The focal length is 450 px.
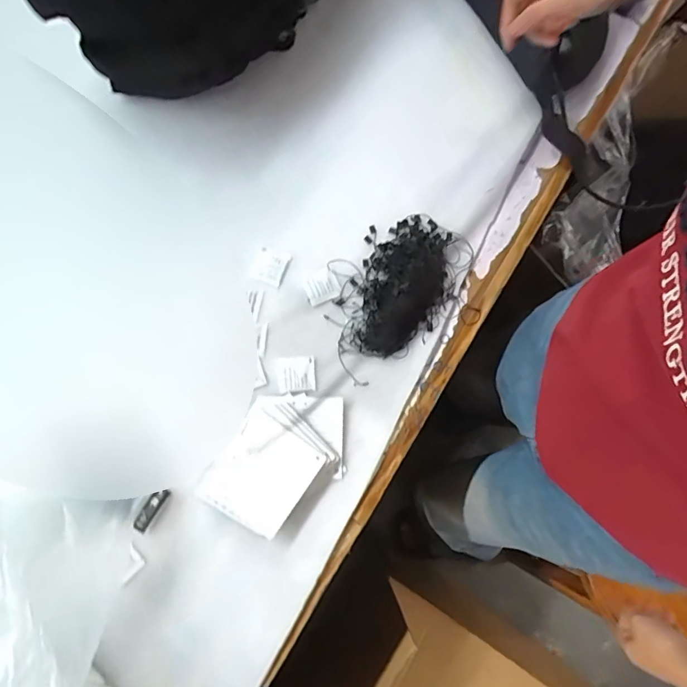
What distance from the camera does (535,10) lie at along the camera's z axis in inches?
16.54

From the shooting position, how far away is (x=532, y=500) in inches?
19.95

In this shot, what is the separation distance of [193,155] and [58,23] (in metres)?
0.213

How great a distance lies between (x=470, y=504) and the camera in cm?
62.5

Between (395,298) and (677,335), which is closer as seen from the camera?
(677,335)

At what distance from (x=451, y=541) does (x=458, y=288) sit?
1.555ft

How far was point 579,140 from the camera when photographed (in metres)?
0.580

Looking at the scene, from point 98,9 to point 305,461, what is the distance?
1.650ft

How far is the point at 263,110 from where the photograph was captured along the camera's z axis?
0.616m

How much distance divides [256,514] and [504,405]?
0.345m

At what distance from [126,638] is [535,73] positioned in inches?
31.47

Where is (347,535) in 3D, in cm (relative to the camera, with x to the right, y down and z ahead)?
(0.5, 21.3, 49.6)

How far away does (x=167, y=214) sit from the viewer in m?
0.740

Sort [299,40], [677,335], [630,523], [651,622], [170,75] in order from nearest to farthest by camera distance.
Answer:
[677,335] → [630,523] → [651,622] → [170,75] → [299,40]

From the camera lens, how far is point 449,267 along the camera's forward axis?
0.539 meters

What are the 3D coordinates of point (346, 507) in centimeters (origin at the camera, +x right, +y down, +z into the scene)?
(0.3, 18.4, 49.9)

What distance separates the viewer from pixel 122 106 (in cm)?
57.3

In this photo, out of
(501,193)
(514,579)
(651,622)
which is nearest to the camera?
(651,622)

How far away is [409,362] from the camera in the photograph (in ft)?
1.705

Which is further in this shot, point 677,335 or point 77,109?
point 77,109

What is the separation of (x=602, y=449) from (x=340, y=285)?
320mm

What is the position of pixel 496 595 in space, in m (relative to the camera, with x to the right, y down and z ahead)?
(0.393, 0.649, 1.150)
